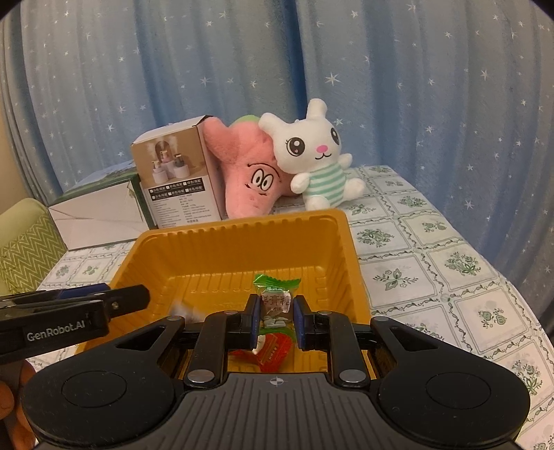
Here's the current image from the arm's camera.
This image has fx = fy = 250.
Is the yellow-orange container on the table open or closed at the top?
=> The yellow-orange container is open at the top.
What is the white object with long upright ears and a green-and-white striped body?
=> It is a plush toy resembling a rabbit.
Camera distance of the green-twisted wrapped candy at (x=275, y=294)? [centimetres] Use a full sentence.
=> The distance from the camera to the green-twisted wrapped candy at (x=275, y=294) comes out to 13.5 centimetres.
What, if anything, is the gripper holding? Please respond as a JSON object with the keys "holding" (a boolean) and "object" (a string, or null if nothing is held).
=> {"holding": true, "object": "small wrapped candy with green ends"}
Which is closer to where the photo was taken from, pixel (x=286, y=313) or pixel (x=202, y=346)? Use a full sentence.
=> The nearer to the camera, of pixel (x=286, y=313) and pixel (x=202, y=346), is pixel (x=202, y=346).
